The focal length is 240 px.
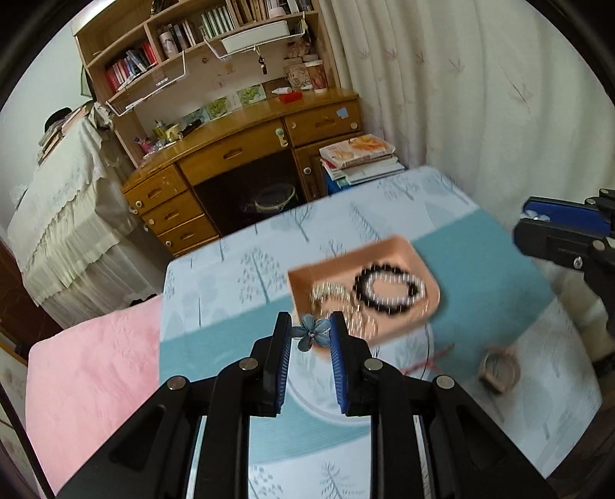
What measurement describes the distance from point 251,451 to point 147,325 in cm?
51.2

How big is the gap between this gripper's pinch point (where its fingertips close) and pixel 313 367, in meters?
0.184

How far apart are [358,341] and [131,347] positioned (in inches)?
27.86

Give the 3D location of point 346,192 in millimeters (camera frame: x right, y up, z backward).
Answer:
(87, 145, -485)

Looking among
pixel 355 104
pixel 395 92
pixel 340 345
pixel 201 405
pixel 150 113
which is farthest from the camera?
pixel 150 113

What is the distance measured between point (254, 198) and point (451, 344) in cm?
130.2

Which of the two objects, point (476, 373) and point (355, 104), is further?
point (355, 104)

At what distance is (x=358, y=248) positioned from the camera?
1.066 ft

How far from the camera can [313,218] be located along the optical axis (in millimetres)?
455

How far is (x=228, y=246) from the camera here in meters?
0.467

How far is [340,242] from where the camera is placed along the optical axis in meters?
0.403

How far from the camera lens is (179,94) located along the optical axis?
100.6cm

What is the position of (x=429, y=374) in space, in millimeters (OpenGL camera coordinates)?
(150, -140, -236)

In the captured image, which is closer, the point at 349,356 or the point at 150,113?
the point at 349,356

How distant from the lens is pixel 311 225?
1.458ft

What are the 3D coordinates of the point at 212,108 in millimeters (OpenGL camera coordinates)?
(-570, 929, -1143)

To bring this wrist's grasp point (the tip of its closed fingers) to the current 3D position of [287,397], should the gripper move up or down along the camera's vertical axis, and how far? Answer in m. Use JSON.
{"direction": "down", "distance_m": 0.139}

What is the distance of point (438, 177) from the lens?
450 millimetres

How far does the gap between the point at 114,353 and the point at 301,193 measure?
1119 mm

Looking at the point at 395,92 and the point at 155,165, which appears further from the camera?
the point at 155,165

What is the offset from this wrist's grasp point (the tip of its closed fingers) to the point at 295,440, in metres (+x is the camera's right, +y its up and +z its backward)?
(-0.013, -0.184, -0.094)

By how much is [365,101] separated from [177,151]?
89.0 cm

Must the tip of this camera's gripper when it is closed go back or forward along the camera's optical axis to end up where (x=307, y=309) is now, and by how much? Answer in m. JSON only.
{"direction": "forward", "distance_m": 0.188}

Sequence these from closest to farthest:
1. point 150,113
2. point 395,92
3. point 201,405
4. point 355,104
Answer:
point 201,405 < point 395,92 < point 355,104 < point 150,113

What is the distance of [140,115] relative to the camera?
0.995 meters

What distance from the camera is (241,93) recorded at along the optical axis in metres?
1.124

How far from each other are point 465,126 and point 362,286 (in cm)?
49.4
